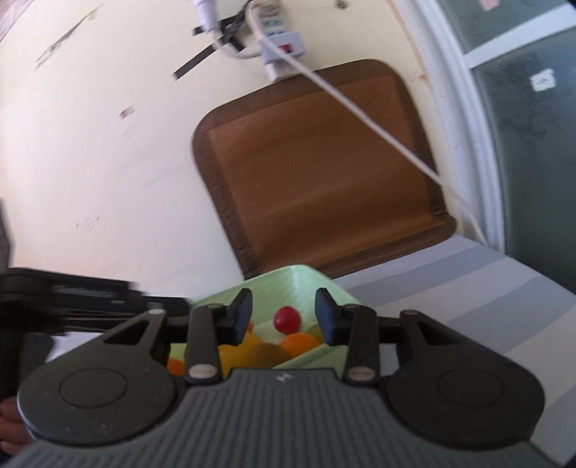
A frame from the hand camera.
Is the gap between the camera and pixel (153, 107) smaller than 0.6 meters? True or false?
True.
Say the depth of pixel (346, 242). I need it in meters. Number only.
0.45
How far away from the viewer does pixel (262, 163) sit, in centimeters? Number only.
42
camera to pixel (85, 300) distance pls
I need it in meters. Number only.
0.12
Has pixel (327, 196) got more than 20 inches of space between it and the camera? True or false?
False.
